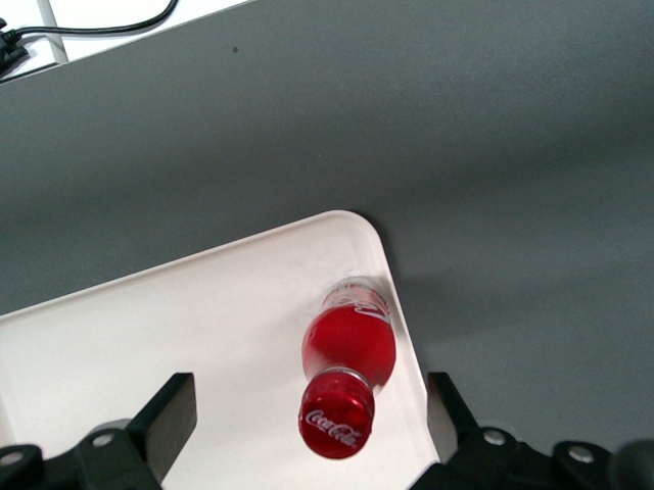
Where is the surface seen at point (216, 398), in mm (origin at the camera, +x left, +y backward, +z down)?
(97, -329, 129)

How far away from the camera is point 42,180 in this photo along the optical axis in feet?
1.078

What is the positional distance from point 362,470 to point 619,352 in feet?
0.741

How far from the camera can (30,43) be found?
0.324m

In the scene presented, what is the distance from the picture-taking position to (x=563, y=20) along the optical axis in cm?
29.5

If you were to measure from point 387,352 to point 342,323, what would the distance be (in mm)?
30

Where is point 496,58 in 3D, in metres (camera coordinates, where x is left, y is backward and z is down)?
(-0.126, -0.300, -0.144)

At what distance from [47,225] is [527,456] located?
0.379m

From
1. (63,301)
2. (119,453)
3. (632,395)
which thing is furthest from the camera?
(63,301)

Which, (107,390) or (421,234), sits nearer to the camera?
(421,234)

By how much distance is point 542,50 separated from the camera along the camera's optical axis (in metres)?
0.297

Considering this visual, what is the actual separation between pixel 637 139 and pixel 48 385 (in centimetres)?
52.1

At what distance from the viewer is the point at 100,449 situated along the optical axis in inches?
3.64

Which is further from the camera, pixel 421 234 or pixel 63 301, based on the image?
pixel 63 301

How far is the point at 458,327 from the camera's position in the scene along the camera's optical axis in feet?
1.029

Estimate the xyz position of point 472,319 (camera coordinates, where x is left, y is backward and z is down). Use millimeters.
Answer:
(-112, -313, 59)

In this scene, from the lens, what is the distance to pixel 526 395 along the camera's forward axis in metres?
0.313

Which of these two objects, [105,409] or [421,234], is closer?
[421,234]

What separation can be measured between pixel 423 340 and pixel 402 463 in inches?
4.08

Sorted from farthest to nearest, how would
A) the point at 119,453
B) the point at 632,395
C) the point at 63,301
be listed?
1. the point at 63,301
2. the point at 632,395
3. the point at 119,453

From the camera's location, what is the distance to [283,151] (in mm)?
315

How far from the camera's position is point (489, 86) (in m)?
0.302

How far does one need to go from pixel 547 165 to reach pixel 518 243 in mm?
64
